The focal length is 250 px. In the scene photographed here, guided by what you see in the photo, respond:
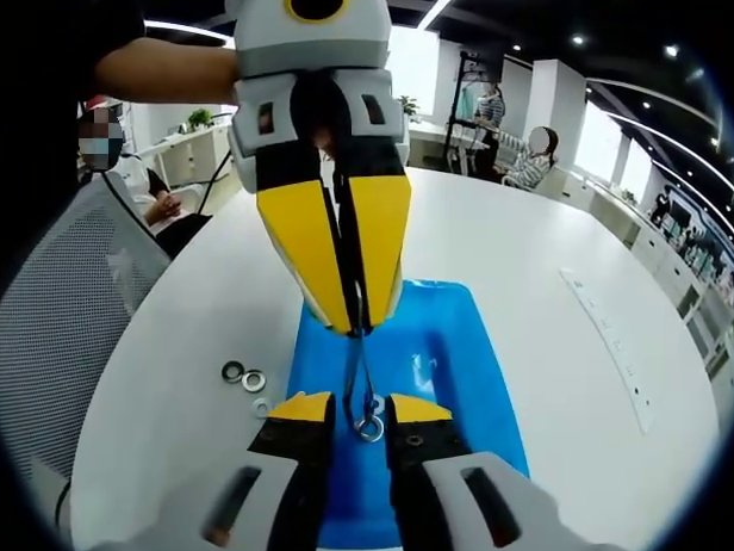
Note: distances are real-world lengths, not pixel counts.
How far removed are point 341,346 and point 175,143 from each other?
116.29 inches

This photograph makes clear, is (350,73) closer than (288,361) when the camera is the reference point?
Yes

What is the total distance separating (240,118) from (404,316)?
0.179m

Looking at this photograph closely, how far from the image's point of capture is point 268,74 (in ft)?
0.298

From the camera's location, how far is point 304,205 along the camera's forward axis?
0.234 ft

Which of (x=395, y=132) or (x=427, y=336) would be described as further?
(x=427, y=336)

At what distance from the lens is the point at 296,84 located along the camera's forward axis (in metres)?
0.094

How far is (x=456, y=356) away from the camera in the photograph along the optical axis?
179 millimetres

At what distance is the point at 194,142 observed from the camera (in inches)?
92.81

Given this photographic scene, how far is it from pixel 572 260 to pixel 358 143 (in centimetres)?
48.4

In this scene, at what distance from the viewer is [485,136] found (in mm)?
1795

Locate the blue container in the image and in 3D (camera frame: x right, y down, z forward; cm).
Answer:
[456,372], at (6.9, 7.3, 17.3)

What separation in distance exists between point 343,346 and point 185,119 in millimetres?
4608

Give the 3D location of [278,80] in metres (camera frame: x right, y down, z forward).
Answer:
(-0.043, -0.097, 0.091)

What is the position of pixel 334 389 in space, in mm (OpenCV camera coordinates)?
(-23, 82, 167)

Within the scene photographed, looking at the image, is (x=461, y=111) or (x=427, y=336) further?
(x=461, y=111)

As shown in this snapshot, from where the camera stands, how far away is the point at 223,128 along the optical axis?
2.534m

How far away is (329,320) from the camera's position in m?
0.068
